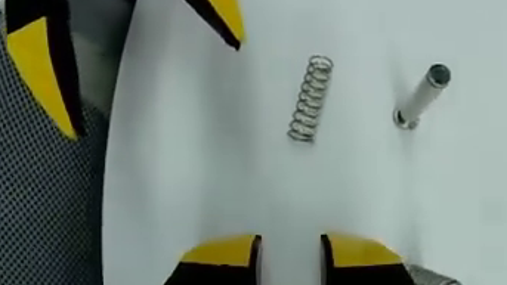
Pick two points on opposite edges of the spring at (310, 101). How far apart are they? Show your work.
Actual span ≈ 5.5 cm
Opposite edges: (299, 141), (323, 56)
Span in the image = √((323 - 299)² + (141 - 56)²) = 88 px
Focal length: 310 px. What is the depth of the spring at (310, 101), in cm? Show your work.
Distance from the camera = focal length × actual span / span in the image = 310 × 5.5 / 88 = 19.4 cm
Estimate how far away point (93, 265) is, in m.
0.18
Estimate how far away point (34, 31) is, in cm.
8.0
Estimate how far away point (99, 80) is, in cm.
21.7
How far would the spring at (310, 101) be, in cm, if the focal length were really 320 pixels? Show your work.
Distance from the camera = focal length × actual span / span in the image = 320 × 5.5 / 88 = 20.0 cm
